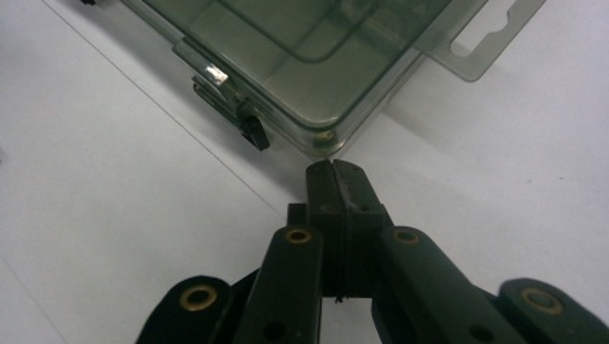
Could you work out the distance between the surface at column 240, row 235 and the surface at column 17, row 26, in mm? 162
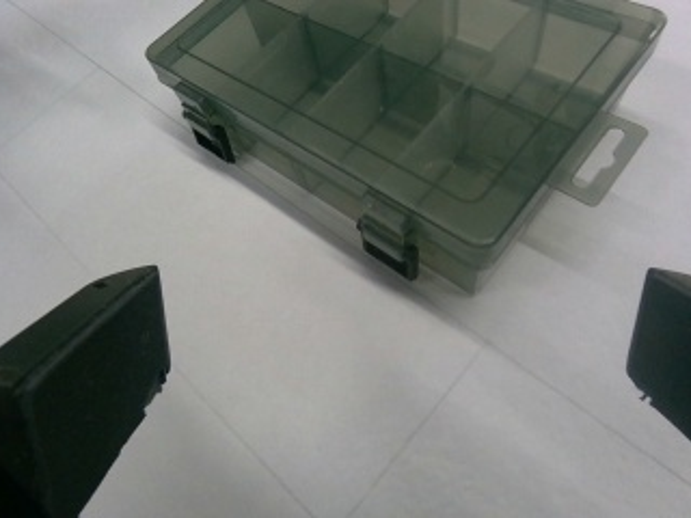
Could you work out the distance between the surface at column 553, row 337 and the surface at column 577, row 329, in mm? 10
